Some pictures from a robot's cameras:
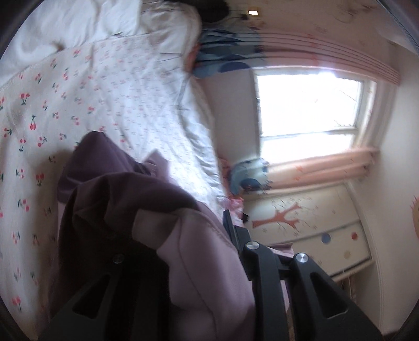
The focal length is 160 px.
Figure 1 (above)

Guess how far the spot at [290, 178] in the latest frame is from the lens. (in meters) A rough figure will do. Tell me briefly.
Estimated at 1.6 m.
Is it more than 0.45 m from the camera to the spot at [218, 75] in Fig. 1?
Yes.
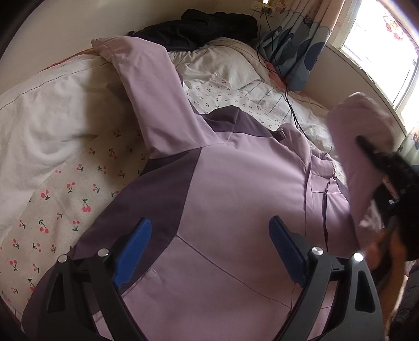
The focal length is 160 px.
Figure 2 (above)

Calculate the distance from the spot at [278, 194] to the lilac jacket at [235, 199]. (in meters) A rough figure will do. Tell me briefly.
Roughly 0.1 m.
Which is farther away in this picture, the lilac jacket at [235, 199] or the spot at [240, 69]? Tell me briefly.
The spot at [240, 69], by depth.
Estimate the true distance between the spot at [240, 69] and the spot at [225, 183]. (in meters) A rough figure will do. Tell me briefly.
Estimated: 0.5 m.
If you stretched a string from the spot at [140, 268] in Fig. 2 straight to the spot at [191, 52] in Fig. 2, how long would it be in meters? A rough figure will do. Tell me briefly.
0.7 m
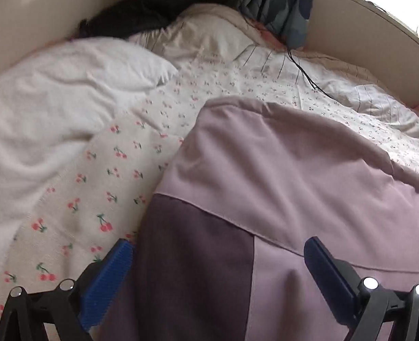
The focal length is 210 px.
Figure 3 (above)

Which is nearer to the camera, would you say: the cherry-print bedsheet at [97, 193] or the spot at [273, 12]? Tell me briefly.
Pretty sure it's the cherry-print bedsheet at [97, 193].
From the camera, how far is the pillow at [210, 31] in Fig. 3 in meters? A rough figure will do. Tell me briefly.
Estimated at 0.5 m.
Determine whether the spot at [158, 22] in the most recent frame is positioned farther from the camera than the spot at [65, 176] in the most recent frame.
Yes.
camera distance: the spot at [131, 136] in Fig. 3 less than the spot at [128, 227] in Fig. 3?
No.
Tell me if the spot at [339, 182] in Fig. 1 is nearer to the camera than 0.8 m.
No.
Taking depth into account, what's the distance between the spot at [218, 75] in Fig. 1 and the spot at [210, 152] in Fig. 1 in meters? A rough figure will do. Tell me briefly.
Straight line: 0.5 m.
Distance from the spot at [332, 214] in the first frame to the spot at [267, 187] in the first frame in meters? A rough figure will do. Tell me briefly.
I get 1.1 m.
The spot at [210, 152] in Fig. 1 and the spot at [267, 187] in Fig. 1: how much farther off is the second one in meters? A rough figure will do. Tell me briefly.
by 0.6 m
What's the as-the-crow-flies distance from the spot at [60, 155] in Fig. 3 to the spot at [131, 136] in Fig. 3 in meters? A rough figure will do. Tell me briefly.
I get 0.1 m.
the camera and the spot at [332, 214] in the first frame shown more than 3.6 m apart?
No.
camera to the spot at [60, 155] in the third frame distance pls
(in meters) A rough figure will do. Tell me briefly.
I'd estimate 0.2 m.
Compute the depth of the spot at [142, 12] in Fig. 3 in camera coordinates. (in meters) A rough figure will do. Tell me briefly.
0.5 m.
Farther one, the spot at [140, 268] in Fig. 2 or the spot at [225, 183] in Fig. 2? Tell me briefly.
Probably the spot at [225, 183] in Fig. 2.
